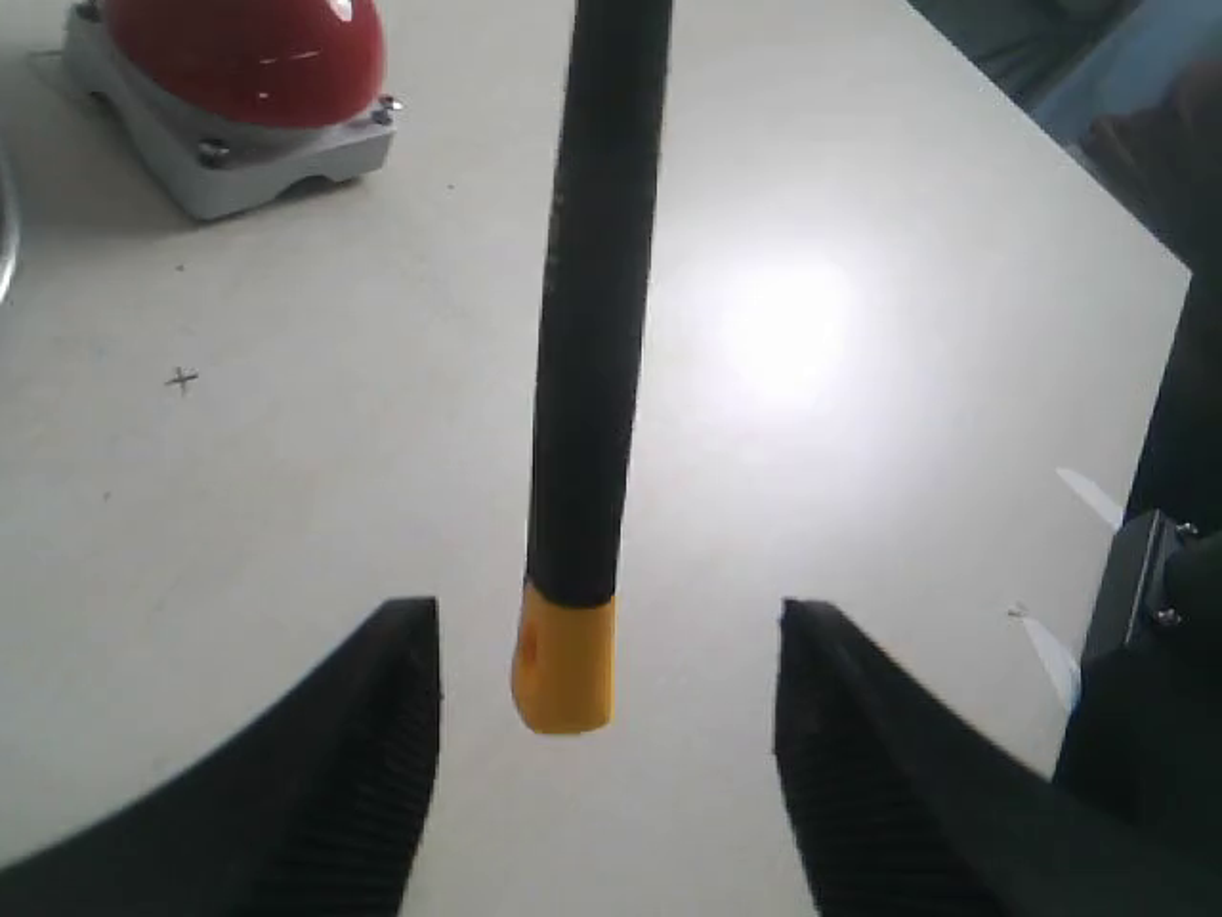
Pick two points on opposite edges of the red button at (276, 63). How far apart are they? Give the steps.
True size ≈ 7.8 cm
Opposite edges: (134, 63), (382, 63)
Size in pixels = 382 − 134 = 248 px
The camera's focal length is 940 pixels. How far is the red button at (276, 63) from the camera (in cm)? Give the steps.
Distance = focal length × true size ÷ size in pixels = 940 × 7.8 ÷ 248 = 29.6 cm
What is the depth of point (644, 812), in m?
0.282
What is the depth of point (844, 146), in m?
0.586
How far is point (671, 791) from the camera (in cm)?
28.9
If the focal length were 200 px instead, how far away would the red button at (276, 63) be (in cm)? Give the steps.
Distance = focal length × true size ÷ size in pixels = 200 × 7.8 ÷ 248 = 6.3 cm
